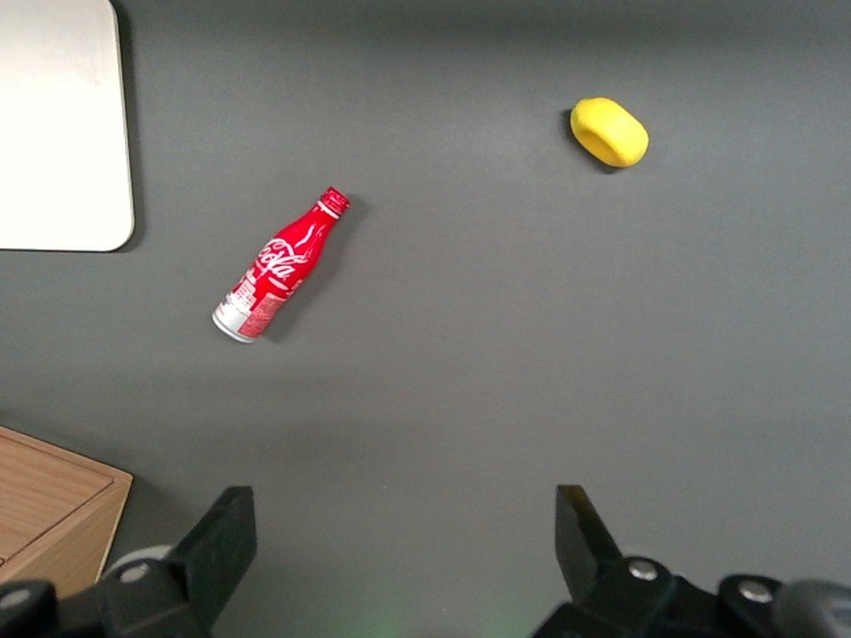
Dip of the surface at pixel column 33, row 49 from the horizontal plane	0°
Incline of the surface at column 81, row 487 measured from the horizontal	88°
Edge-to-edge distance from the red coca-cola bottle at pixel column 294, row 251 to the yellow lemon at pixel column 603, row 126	23.8cm
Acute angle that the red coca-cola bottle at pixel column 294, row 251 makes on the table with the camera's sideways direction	49°
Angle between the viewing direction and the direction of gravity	10°
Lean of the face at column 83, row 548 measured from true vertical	1°
